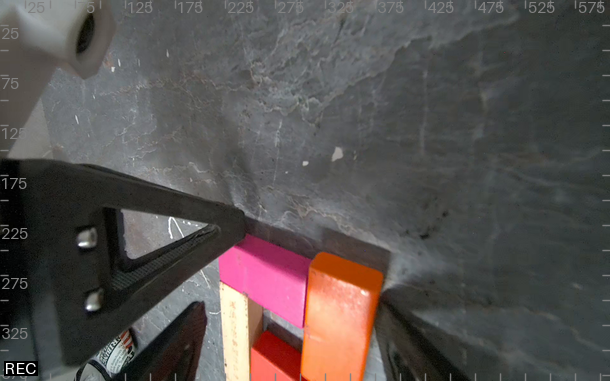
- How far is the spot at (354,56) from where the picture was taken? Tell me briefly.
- 0.081 meters or so.
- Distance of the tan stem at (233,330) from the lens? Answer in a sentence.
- The camera is 0.136 meters from the tan stem at (233,330).
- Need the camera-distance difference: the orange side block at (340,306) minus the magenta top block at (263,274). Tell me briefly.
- Roughly -0.021 meters.
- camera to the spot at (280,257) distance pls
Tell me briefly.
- Estimated at 0.110 meters.
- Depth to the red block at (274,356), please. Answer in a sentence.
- The camera is 0.125 meters from the red block at (274,356).
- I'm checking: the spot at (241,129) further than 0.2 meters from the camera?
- no
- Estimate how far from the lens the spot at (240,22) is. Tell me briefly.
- Roughly 0.105 meters from the viewpoint.
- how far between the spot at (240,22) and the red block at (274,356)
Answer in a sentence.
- It's about 0.170 meters.
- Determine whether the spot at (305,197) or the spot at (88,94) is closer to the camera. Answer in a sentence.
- It's the spot at (305,197).
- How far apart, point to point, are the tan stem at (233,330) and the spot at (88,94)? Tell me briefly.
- Looks like 0.264 meters.
